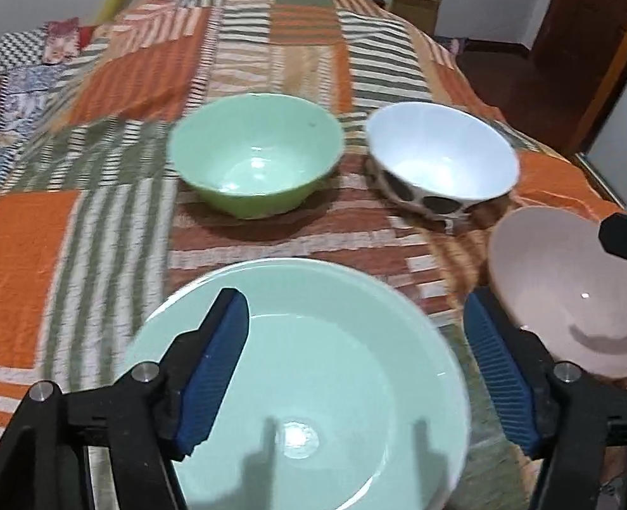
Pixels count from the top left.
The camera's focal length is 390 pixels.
Given the spot at pixel 179,142 and the spot at pixel 539,4, the farther one from the lens is the spot at pixel 539,4.
Given the spot at pixel 517,75 and the spot at pixel 289,371, the farther one from the lens is the spot at pixel 517,75.
Given the spot at pixel 113,61 and the spot at pixel 382,111, the farther one from the lens is the spot at pixel 113,61.
From the viewpoint of this photo, the spot at pixel 151,200 is 31.9 centimeters away.
